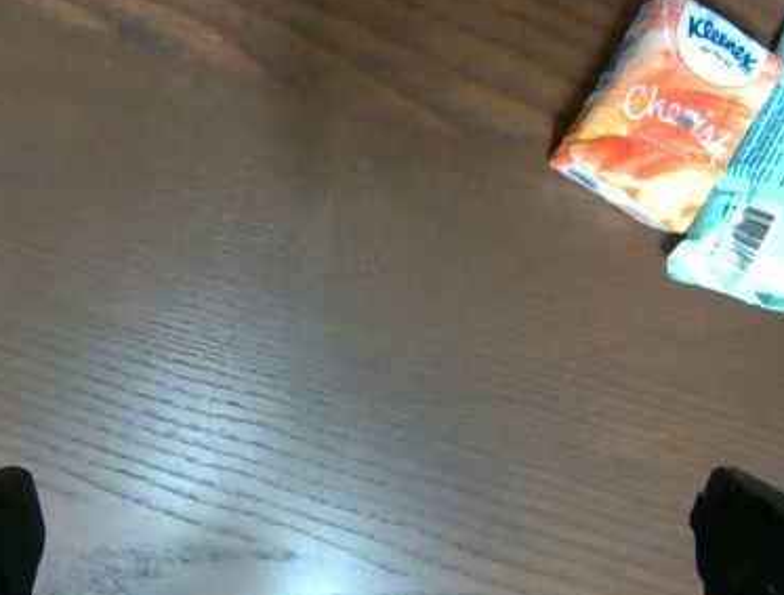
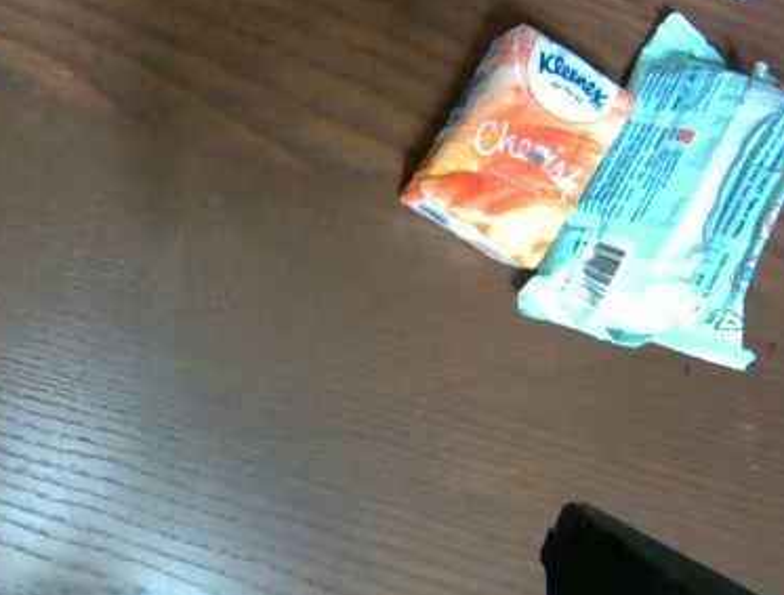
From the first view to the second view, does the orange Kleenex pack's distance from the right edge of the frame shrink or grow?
Grow

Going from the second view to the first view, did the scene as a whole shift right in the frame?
Yes

